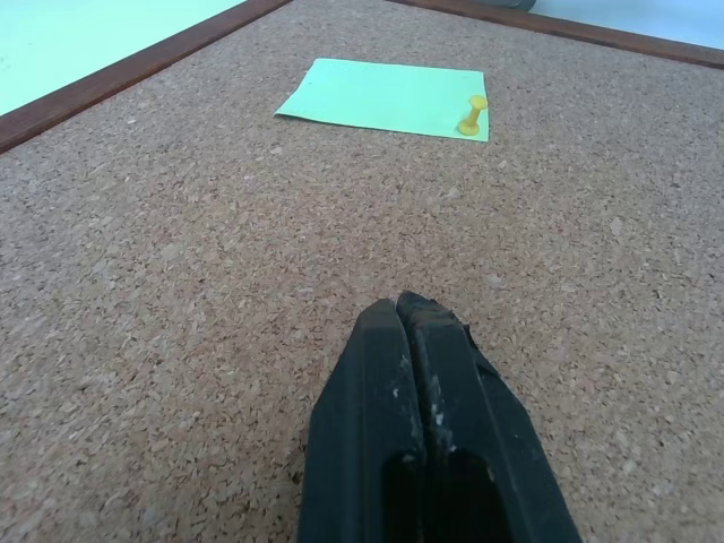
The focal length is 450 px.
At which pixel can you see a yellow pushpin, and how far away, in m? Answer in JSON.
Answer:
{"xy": [473, 114], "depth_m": 0.159}

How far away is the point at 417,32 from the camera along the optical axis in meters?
0.222

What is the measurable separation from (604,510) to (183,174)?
13.8cm

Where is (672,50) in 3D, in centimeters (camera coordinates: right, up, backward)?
(15.1, 10.9, -21.4)

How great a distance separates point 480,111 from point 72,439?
151 millimetres

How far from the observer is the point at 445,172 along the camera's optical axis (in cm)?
14.5

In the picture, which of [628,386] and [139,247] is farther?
[139,247]

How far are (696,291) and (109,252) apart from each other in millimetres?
154

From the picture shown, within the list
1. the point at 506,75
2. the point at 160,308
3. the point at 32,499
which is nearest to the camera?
the point at 32,499

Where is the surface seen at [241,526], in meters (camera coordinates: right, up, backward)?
(-0.021, -0.044, -0.077)

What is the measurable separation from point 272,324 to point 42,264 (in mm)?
64

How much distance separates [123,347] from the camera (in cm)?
9.9

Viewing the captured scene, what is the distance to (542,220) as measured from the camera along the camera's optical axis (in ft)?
0.429

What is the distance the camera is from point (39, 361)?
0.096 metres

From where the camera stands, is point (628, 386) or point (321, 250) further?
point (321, 250)

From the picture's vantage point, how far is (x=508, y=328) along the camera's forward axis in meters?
0.105

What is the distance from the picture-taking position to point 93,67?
0.189 metres

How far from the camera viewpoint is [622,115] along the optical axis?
0.568 ft
